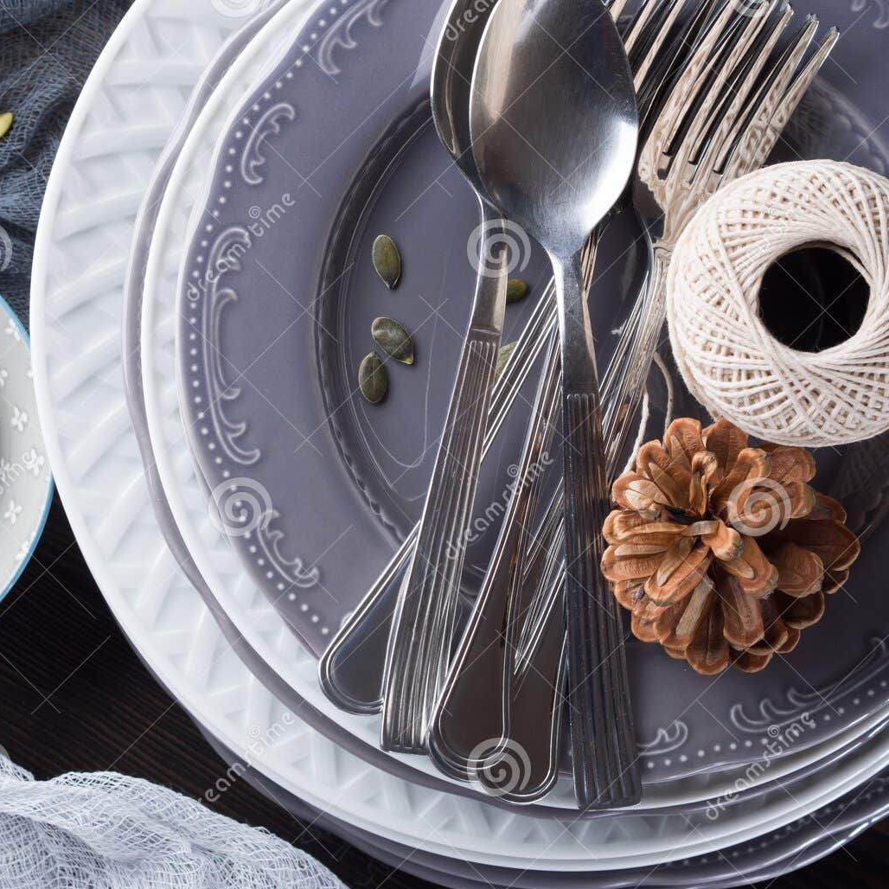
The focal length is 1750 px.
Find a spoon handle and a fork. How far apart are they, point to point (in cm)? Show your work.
Spoon handle: pixel (585, 578), depth ≈ 42.8 cm
Fork: pixel (666, 197), depth ≈ 42.7 cm
Difference across the image ≈ 9.5 cm
Depth difference = 42.8 - 42.7 = 0.1 cm
Distance = √(difference across the image² + depth difference²) = √(9.5² + 0.1²) = 9.5 cm
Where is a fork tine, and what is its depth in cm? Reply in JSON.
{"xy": [681, 93], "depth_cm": 42.3}
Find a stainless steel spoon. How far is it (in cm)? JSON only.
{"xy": [559, 201], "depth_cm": 42.6}
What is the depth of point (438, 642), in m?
0.434
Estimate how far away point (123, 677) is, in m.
0.523
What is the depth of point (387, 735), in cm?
43.1
